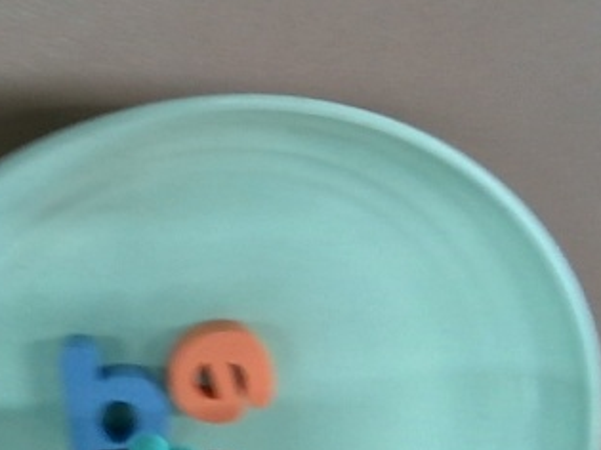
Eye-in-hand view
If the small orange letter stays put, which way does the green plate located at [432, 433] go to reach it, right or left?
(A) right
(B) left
B
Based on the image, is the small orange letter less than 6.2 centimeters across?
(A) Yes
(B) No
A
